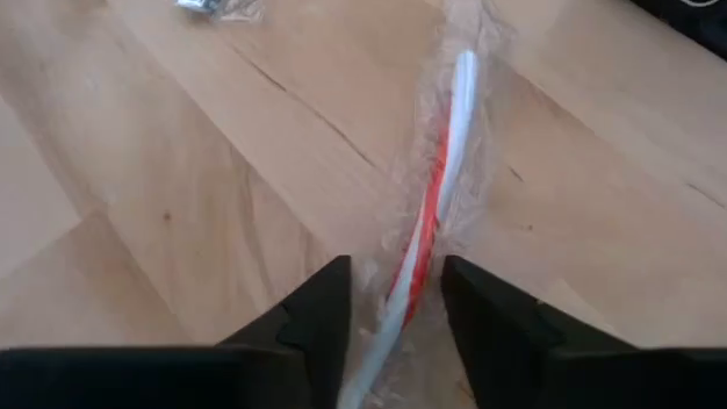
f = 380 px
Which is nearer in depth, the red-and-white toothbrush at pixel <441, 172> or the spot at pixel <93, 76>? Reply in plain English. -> Measured from the camera, the closer of the red-and-white toothbrush at pixel <441, 172> and the spot at pixel <93, 76> is the red-and-white toothbrush at pixel <441, 172>.
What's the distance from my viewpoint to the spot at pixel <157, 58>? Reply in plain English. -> In this image, the depth of the spot at pixel <157, 58> is roughly 0.116 meters.
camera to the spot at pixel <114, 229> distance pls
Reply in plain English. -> Along the camera's viewing axis, the spot at pixel <114, 229> is 0.100 meters out.
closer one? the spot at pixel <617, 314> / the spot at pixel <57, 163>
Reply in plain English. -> Between the spot at pixel <617, 314> and the spot at pixel <57, 163>, the one closer to the camera is the spot at pixel <617, 314>.
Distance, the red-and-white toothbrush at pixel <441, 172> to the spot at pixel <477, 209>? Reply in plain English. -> The straight-line distance between the red-and-white toothbrush at pixel <441, 172> and the spot at pixel <477, 209> is 0.013 meters.
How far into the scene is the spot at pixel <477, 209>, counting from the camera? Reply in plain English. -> The distance between the lens and the spot at pixel <477, 209> is 0.092 meters.
